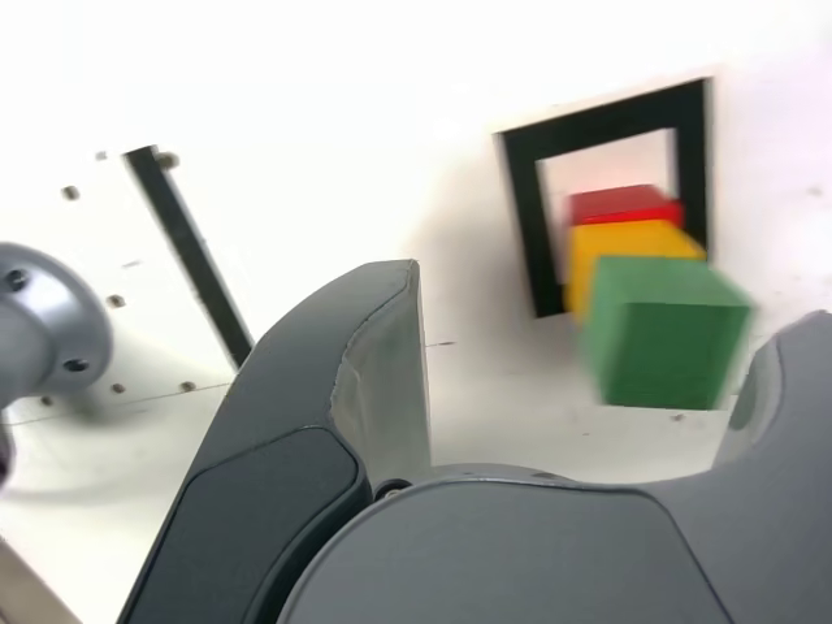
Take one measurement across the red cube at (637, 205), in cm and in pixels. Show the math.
Real size ≈ 4.9 cm
Edge pixels: (570, 204), (680, 206)
Apparent size = sqrt((680 - 570)^2 + (206 - 204)^2) = 110 px
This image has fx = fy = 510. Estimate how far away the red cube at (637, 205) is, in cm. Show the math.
Depth = focal length * real size / apparent size = 510 * 4.9 / 110 = 22.7 cm
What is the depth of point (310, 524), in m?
0.06
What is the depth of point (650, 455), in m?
0.34
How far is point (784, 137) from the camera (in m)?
0.24
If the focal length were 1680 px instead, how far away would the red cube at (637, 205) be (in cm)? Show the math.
Depth = focal length * real size / apparent size = 1680 * 4.9 / 110 = 74.8 cm
